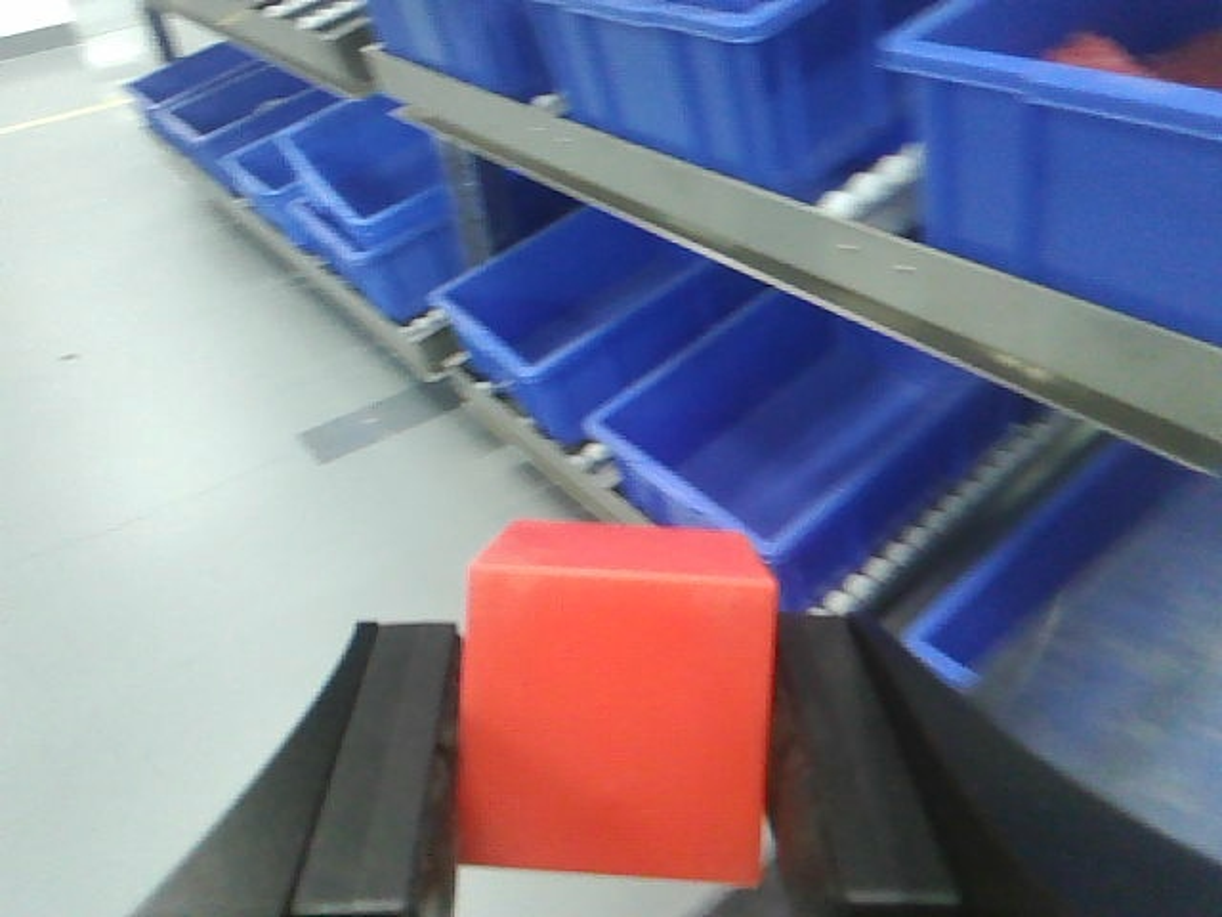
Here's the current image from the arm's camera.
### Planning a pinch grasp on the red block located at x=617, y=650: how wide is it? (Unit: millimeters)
approximately 35 mm

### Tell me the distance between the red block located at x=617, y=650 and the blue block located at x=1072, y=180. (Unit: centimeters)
approximately 56.1 cm

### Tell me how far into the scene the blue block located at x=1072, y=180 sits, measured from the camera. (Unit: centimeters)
approximately 56.3 cm

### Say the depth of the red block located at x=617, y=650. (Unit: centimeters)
approximately 10.5 cm

